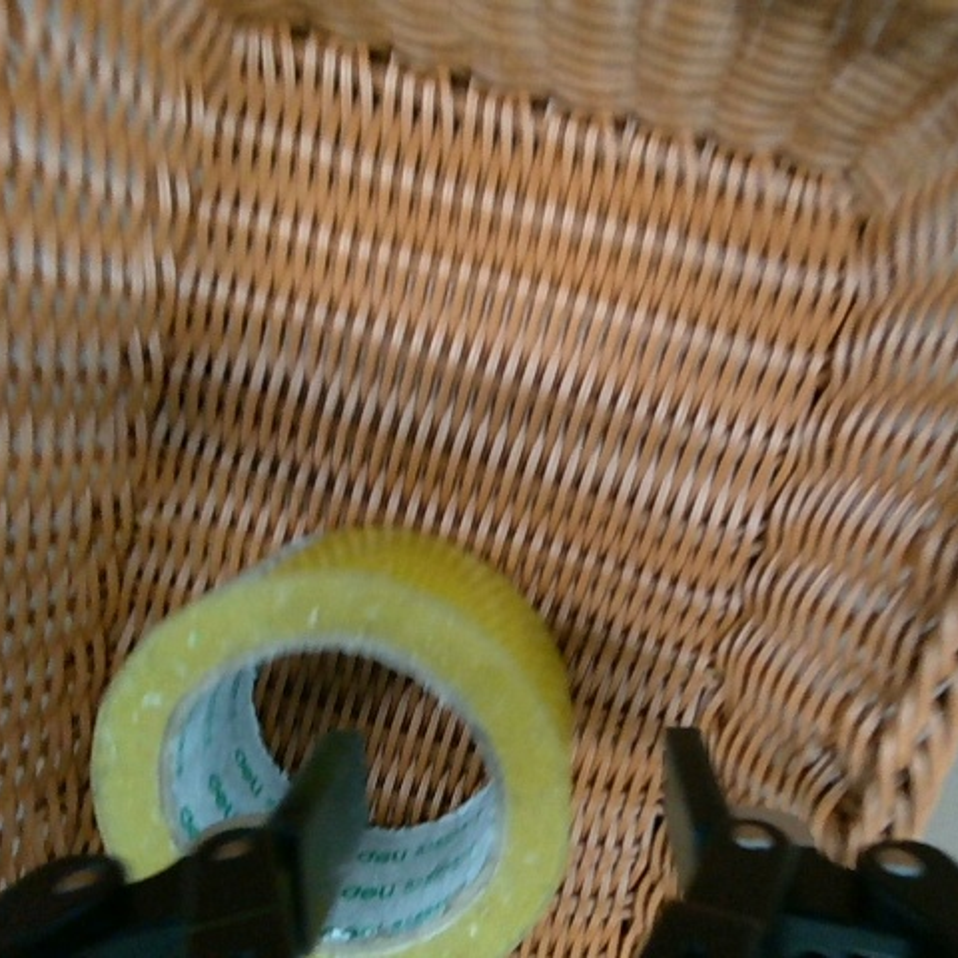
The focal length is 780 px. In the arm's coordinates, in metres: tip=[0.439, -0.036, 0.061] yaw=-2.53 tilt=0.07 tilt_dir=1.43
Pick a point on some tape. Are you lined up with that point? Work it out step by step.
Tape: pixel (460, 883)
Going straight down, the gripper lands at: (514, 751)
Gap right in the picture ≈ -0.015 m
Gap up in the picture ≈ -0.043 m
Picture right, in the arm's axes = (cos(yaw), sin(yaw)) = (cos(-2.53), sin(-2.53)) = (-0.819, -0.574)
Picture up, in the arm's axes = (-sin(yaw), cos(yaw)) = (0.574, -0.819)
Move = gap right × picture right + gap up × picture up = -0.015 × (-0.819, -0.574) + (-0.043) × (0.574, -0.819) = (-0.012, 0.044) m
New position = tip + move = (0.439, -0.036) + (-0.012, 0.044) = (0.427, 0.008) m
Distance to move = √((-0.012)² + 0.044²) = 0.046 m
Lined up (within 0.02 m)? 0.046 ≥ 0.02, so no
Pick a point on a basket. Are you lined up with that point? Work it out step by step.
Basket: pixel (729, 314)
Going straight down, the gripper lands at: (514, 751)
Gap right in the picture ≈ 0.054 m
Gap up in the picture ≈ 0.096 m
Picture right, in the arm's axes = (cos(yaw), sin(yaw)) = (cos(-2.53), sin(-2.53)) = (-0.819, -0.574)
Picture up, in the arm's axes = (-sin(yaw), cos(yaw)) = (0.574, -0.819)
Move = gap right × picture right + gap up × picture up = 0.054 × (-0.819, -0.574) + 0.096 × (0.574, -0.819) = (0.011, -0.110) m
New position = tip + move = (0.439, -0.036) + (0.011, -0.110) = (0.450, -0.146) m
Distance to move = √(0.011² + (-0.110)²) = 0.111 m
Lined up (within 0.02 m)? 0.111 ≥ 0.02, so no
